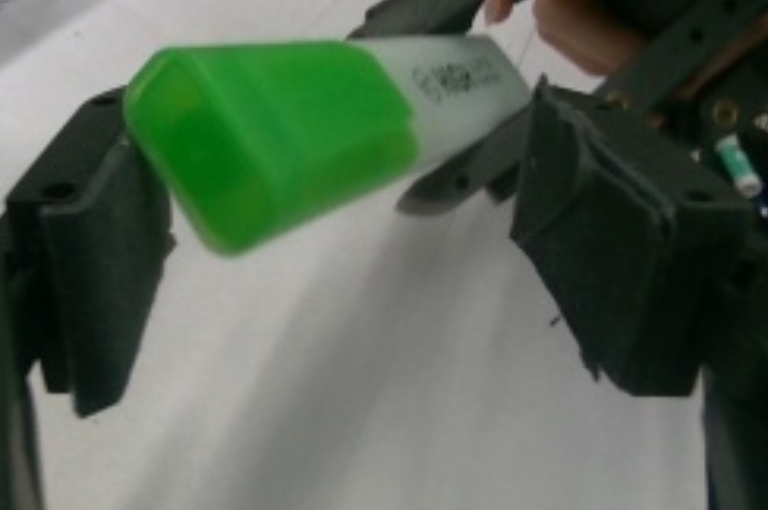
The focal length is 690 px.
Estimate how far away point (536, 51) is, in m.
0.365
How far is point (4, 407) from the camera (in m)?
0.060
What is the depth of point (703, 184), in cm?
7.8
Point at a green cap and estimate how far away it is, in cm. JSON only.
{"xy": [278, 140], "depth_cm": 8.7}
